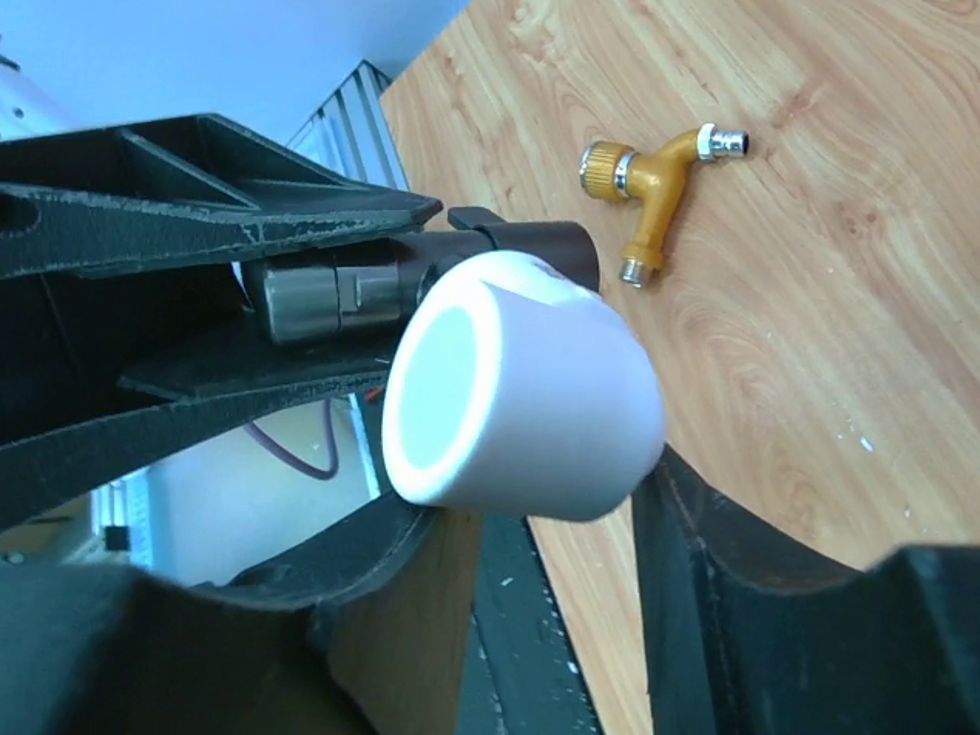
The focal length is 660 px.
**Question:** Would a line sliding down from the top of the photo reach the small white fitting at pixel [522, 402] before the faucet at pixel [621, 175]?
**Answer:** No

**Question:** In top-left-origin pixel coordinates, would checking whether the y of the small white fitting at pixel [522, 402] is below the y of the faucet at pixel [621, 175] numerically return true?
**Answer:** No

